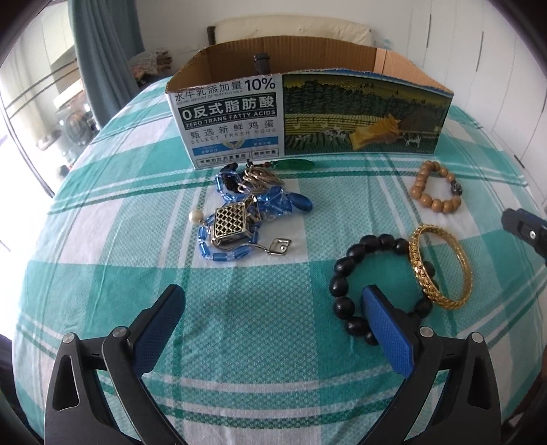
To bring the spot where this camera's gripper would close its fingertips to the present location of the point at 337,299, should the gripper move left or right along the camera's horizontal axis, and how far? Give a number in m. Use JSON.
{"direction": "right", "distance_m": 0.035}

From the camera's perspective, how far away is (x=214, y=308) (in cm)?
11.4

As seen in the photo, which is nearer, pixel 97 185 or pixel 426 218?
pixel 426 218

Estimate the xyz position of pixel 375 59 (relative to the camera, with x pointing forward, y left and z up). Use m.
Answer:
(0.242, -0.176, 0.284)

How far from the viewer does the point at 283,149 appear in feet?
0.590

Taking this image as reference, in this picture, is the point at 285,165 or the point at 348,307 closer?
the point at 348,307

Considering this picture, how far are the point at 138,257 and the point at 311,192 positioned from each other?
0.469 feet

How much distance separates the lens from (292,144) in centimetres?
17.6

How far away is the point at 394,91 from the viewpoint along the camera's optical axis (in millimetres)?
129

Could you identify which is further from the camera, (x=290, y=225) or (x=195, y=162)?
(x=195, y=162)

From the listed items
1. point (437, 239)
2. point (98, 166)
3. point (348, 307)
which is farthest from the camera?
point (98, 166)

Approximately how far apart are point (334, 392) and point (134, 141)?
13.93 inches

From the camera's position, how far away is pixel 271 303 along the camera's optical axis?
115mm

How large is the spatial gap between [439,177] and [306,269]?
18.4cm

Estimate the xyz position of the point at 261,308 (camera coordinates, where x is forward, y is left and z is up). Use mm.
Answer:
(113, 6, -46)

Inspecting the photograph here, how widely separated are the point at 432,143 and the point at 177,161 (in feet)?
0.935

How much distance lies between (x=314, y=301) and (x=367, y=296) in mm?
30

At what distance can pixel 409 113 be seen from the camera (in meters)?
0.147

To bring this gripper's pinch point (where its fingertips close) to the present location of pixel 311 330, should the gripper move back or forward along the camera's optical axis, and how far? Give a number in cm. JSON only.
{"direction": "back", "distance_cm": 2.6}

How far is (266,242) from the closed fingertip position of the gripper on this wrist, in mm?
26

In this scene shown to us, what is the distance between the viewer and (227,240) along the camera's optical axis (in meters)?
0.134

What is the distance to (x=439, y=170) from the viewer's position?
169 mm

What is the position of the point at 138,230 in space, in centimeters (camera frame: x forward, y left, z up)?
(15.0, 11.0, -0.3)

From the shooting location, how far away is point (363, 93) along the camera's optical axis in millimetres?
134

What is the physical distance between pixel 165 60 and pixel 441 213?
2586mm

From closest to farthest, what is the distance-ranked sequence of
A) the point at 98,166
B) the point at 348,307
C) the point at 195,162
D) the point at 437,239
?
the point at 348,307 < the point at 437,239 < the point at 195,162 < the point at 98,166

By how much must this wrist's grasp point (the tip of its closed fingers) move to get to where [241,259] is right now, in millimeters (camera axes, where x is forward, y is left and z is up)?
(2, 19, 14)
